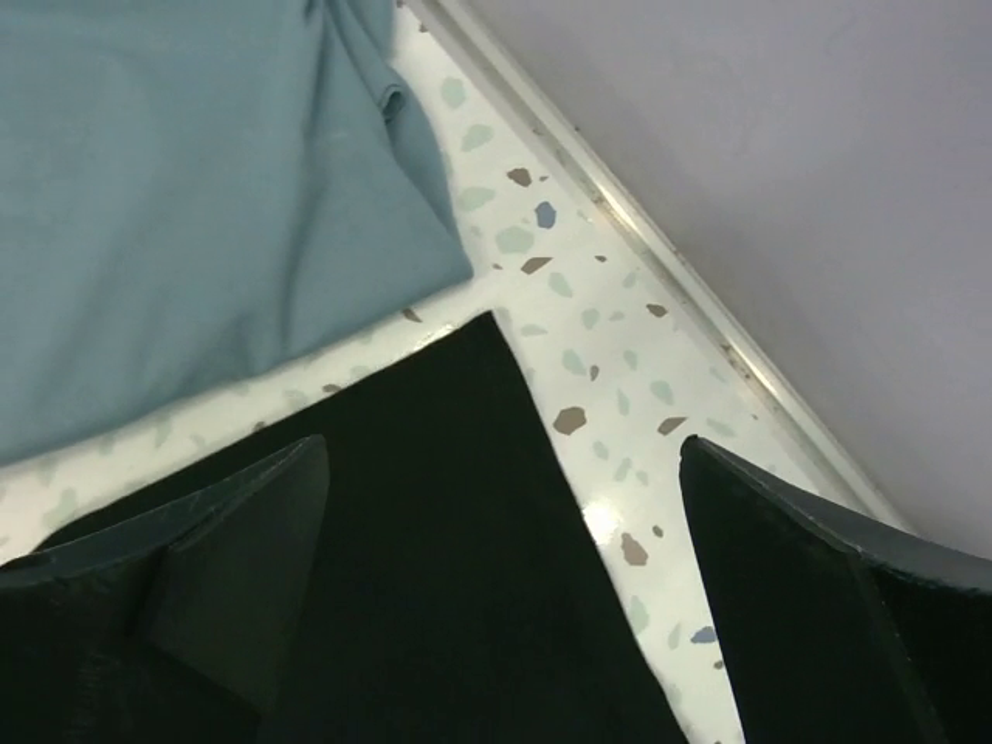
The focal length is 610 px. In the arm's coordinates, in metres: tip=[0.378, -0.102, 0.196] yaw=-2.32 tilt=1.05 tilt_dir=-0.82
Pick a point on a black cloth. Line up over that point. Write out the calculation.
Black cloth: at (462, 620)
Where the gripper would land: (463, 470)
Error right in the image ~ 0.001 m
Error up in the image ~ -0.077 m
Image right, in the arm's axes = (cos(yaw), sin(yaw)) = (cos(-2.32), sin(-2.32)) = (-0.681, -0.732)
Image up, in the arm's axes = (-sin(yaw), cos(yaw)) = (0.732, -0.681)
Move = error right * image right + error up * image up = 0.001 * (-0.681, -0.732) + (-0.077) * (0.732, -0.681) = (-0.057, 0.052) m
Target = tip + move = (0.378, -0.102) + (-0.057, 0.052) = (0.321, -0.050) m
Distance to move = sqrt((-0.057)**2 + 0.052**2) = 0.077 m
Lined up to begin with (within 0.02 m)? 0.077 >= 0.02, so no
